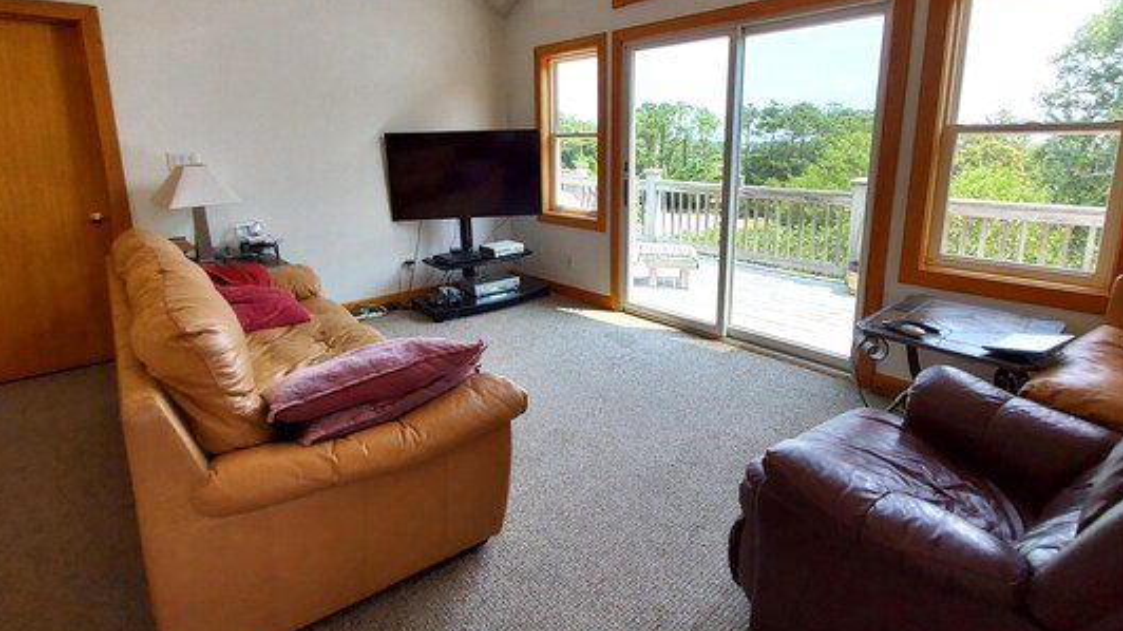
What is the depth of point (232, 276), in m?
2.855
